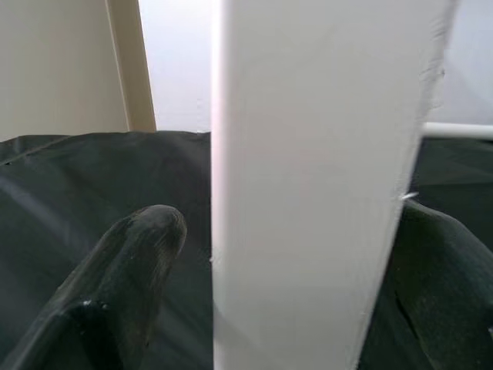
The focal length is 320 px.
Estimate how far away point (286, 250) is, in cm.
7.1
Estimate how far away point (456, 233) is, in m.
0.068
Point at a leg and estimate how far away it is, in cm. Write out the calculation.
Pixel: (307, 193)
Edge pixels: (212, 185), (408, 185)
Size in the image = 408 − 212 = 196 px
Real size ≈ 4.1 cm
Depth = focal length × real size ÷ size in the image = 320 × 4.1 ÷ 196 = 6.7 cm
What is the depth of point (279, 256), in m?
0.071
